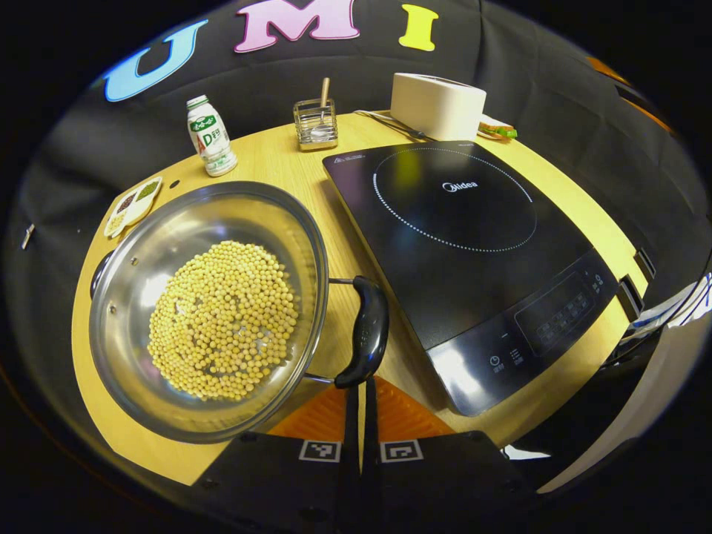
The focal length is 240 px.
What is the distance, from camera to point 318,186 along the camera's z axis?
335 millimetres

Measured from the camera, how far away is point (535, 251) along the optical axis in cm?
18.3

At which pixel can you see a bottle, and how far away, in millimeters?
(208, 136), 296 millimeters

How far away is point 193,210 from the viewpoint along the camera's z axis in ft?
0.730

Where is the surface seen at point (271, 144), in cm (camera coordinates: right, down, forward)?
(-19.1, -31.2, 44.5)

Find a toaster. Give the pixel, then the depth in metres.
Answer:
[437,105], 0.329 metres

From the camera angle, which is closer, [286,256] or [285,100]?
[286,256]

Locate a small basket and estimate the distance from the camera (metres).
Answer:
[316, 124], 0.369 metres

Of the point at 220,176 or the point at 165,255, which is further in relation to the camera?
the point at 220,176

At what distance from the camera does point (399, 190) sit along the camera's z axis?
0.236m

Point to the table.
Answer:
[110, 415]

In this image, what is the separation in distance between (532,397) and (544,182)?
0.440m

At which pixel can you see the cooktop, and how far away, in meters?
(473, 252), 0.186 meters

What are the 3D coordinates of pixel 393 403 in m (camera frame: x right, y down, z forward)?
(0.018, 0.076, 0.097)

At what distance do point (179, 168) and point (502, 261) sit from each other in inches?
27.24

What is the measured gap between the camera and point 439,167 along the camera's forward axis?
264 mm

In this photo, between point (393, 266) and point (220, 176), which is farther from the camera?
point (220, 176)

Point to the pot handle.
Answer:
(366, 334)

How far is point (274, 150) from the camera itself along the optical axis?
16.77 inches

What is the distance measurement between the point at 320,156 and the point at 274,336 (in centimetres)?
36.5

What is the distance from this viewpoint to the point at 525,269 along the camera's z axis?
0.568ft

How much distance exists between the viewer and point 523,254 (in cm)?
18.2

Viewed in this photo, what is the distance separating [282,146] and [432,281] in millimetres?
461
